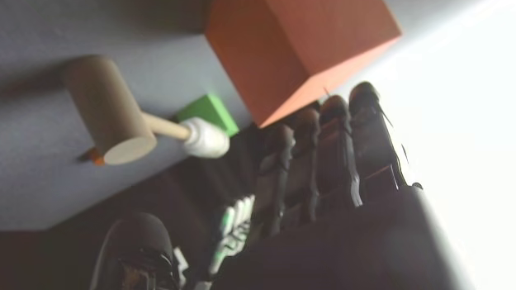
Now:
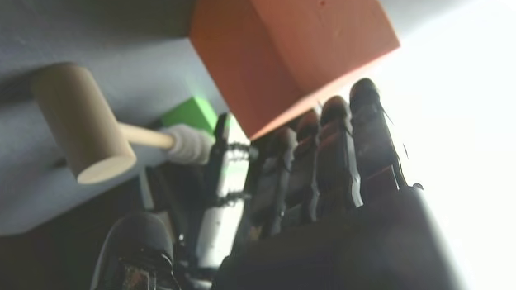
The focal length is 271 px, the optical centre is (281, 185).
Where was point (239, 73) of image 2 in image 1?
[251, 64]
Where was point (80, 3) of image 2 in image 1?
out of view
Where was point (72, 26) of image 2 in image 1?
[102, 20]
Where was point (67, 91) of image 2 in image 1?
[95, 79]
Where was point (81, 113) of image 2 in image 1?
[108, 99]
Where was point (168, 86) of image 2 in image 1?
[185, 82]
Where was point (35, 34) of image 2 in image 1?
[70, 26]
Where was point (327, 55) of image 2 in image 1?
[331, 42]
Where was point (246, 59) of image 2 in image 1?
[257, 49]
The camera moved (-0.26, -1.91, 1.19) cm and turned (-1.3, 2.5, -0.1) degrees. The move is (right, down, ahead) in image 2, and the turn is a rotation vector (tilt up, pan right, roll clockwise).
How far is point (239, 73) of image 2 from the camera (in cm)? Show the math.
In image 1: (251, 64)
Lens distortion: small
Without the rotation = (251, 64) rotated by (1.3, -2.5, 0.1) degrees = (239, 56)
Disparity in y = 56 - 73 = -17 px
Pixels from centre = 56 - 185 = -129 px
Depth = (focal length * move down - pixels from centre * move ahead) / disparity = (271 * (-1.91) - (-129) * 1.19) / (-17) = (-517.61 - (-153.51)) / (-17) = -364.1 / (-17) = 21.4 cm
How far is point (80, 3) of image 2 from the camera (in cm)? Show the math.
In image 1: out of view, so can't triangulate
Estimated depth ≈ 14.2 cm
